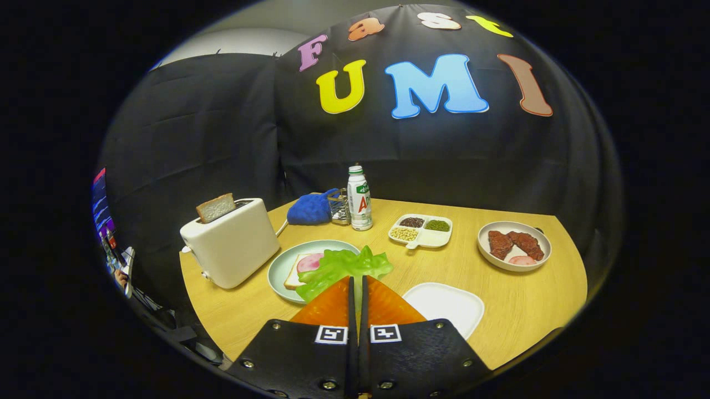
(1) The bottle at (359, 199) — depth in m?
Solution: 0.501 metres
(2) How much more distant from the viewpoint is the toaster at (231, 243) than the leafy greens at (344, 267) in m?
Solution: 0.130 metres
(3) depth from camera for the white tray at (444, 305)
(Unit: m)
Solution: 0.229 metres
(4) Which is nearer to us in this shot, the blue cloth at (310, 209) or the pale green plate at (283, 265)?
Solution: The pale green plate
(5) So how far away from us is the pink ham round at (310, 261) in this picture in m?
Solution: 0.331 metres
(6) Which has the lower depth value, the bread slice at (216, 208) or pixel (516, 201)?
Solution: The bread slice at (216, 208)
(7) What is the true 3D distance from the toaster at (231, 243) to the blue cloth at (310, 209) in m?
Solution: 0.338 metres
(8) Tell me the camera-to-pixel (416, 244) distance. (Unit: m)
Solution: 0.405 metres
